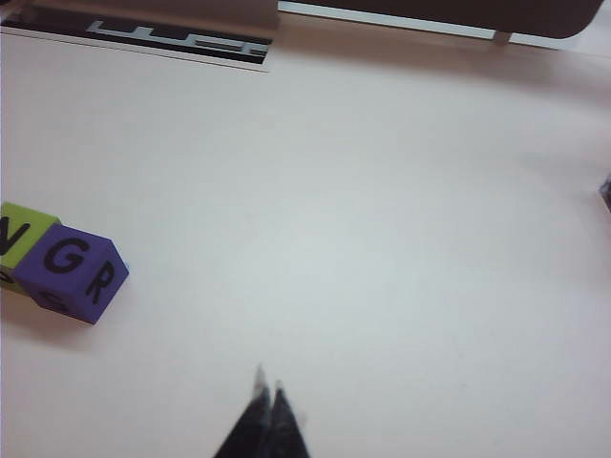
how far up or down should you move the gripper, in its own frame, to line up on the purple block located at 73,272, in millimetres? 110 millimetres down
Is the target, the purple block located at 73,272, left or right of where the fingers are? left
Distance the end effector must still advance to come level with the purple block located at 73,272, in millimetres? 185 millimetres
